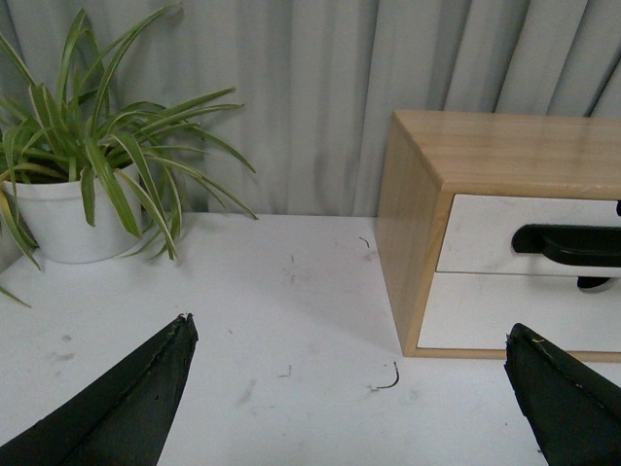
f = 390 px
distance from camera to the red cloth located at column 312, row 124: can't see any red cloth
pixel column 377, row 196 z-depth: 0.677 meters
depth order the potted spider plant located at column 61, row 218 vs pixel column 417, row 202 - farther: the potted spider plant located at column 61, row 218
